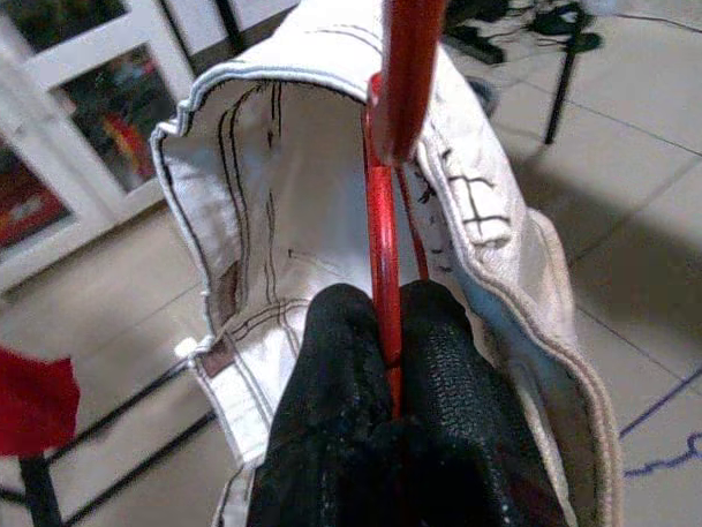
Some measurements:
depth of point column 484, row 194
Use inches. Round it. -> 3 in
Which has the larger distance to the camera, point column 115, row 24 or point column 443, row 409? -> Point column 115, row 24
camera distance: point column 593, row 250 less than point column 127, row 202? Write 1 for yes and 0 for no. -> 1
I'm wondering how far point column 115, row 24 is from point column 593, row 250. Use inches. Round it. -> 43 in
